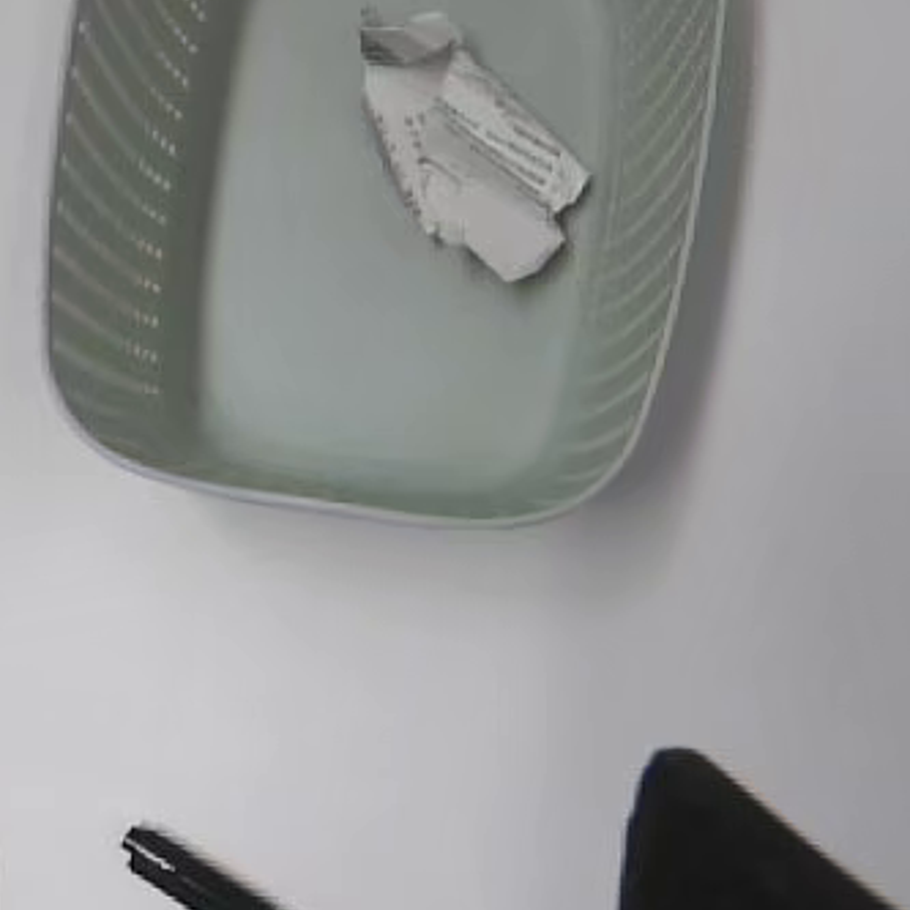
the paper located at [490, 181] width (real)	0.04 m
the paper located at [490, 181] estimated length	0.09 m
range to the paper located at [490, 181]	0.39 m
